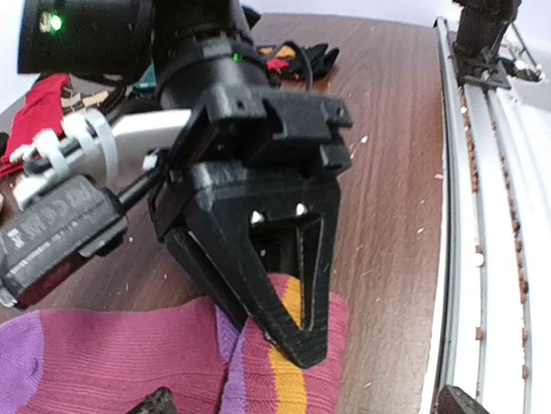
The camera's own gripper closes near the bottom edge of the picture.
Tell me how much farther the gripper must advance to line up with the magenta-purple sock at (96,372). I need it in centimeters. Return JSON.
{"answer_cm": 3.4}

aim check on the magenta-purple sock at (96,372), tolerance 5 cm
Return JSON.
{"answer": false}

